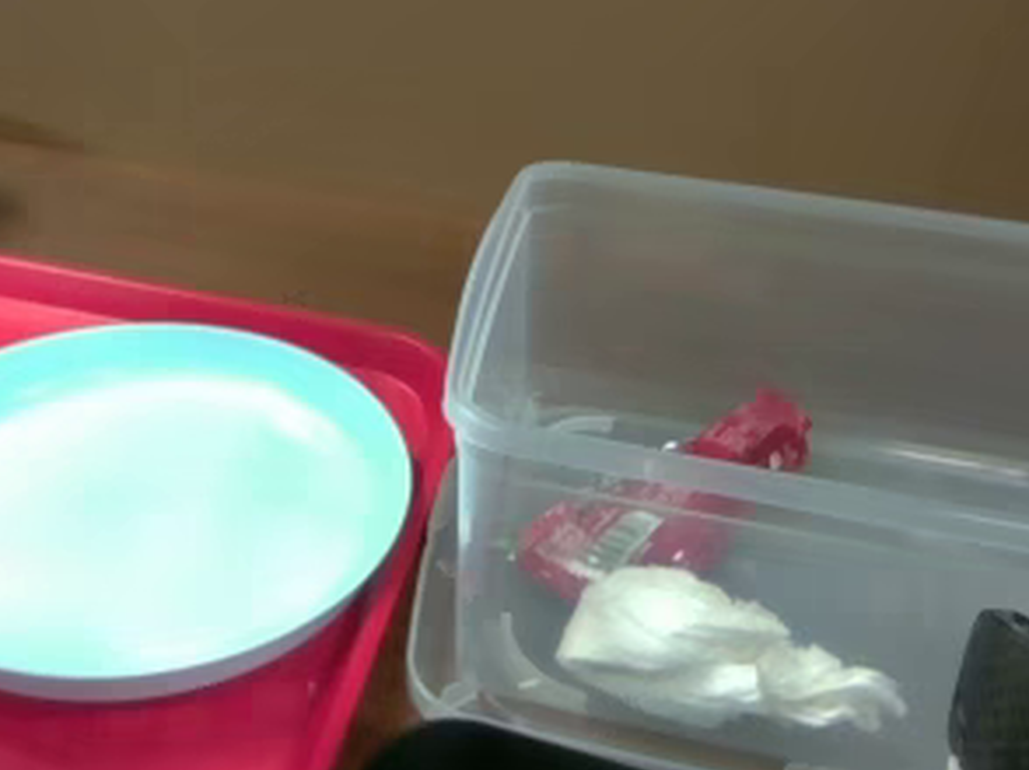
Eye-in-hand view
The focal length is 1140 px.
Compute the real length of the white tissue.
0.077 m
